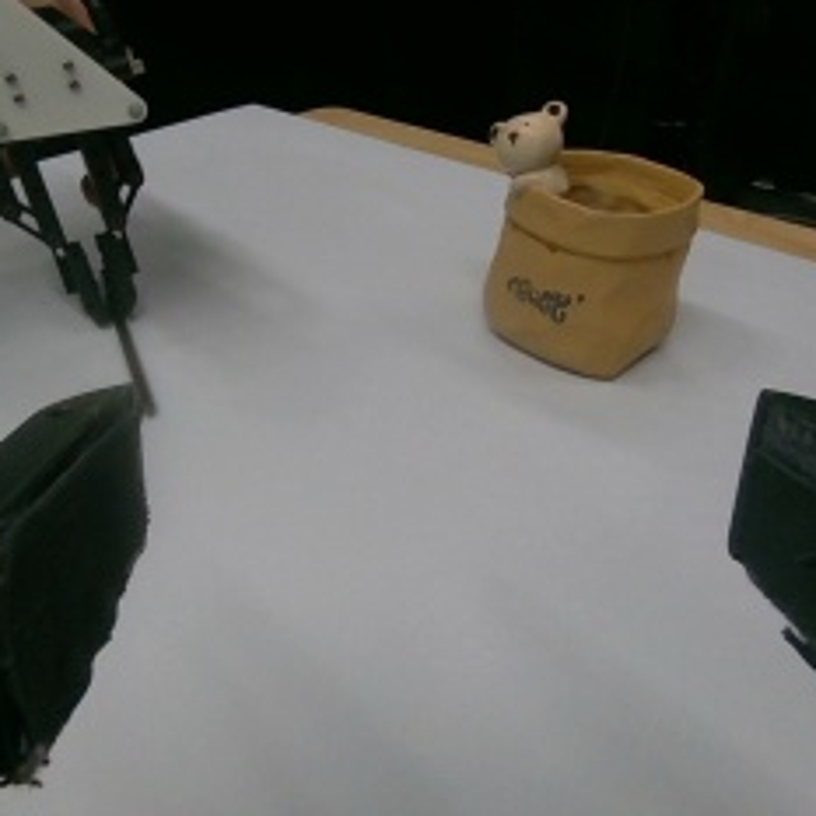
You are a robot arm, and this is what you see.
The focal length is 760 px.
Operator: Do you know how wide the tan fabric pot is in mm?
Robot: 76 mm
